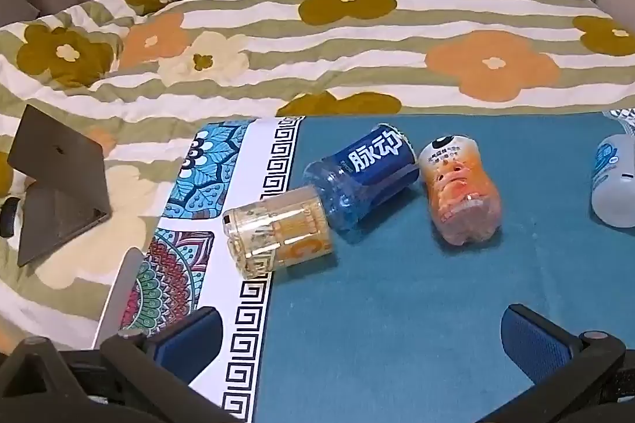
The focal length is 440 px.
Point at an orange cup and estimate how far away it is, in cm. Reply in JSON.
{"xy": [463, 193], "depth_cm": 32.8}
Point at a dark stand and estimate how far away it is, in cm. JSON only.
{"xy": [59, 187], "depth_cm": 59.9}
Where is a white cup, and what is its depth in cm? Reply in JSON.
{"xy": [621, 181], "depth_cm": 32.4}
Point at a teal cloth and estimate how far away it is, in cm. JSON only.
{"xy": [399, 303], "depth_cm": 33.5}
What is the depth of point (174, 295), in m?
0.351
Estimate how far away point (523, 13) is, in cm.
100.3
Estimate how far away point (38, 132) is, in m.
0.641
